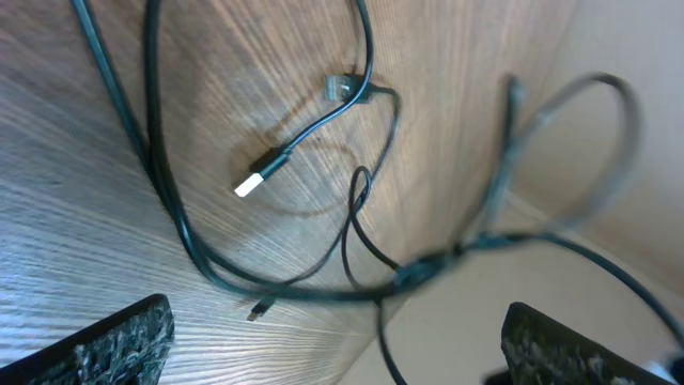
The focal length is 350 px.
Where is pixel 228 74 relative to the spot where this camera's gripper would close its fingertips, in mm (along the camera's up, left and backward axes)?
(79, 42, -35)

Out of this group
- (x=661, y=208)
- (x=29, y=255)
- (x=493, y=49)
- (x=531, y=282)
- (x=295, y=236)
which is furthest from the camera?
(x=531, y=282)

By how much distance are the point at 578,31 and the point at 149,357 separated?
1.861 ft

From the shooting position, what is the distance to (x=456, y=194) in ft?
1.814

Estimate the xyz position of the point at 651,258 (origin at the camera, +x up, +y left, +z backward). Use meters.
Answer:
(-0.134, -0.638, -0.709)

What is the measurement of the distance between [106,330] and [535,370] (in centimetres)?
9.5

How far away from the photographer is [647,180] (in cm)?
56.2

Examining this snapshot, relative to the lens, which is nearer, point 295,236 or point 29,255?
point 29,255

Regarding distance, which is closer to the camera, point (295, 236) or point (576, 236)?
point (295, 236)

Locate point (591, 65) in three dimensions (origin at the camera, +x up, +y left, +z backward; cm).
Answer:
(17.6, -34.2, -47.2)

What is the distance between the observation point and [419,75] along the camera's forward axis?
9.43 inches

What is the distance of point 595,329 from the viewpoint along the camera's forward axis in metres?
0.749

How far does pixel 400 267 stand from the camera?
560 mm

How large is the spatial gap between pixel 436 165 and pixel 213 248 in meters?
0.273

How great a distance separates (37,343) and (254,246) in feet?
0.343

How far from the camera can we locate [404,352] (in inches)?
32.69

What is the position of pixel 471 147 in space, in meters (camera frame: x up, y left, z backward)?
(0.061, -0.168, -0.451)

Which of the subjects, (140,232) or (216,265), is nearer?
(140,232)

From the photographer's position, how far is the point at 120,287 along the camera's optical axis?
152mm

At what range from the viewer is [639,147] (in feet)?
1.708

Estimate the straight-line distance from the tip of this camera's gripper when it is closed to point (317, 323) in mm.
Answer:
334

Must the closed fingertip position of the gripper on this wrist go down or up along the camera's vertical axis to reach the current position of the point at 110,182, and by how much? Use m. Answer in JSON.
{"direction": "up", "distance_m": 0.038}

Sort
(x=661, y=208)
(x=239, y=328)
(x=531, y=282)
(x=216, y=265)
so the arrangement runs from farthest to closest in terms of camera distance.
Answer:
1. (x=531, y=282)
2. (x=661, y=208)
3. (x=239, y=328)
4. (x=216, y=265)

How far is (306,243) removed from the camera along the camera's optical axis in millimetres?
262

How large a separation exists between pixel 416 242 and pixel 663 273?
59.7cm

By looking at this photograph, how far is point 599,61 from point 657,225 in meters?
0.366

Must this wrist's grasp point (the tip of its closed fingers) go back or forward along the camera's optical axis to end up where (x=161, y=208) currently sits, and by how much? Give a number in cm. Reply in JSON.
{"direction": "forward", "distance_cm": 4.8}
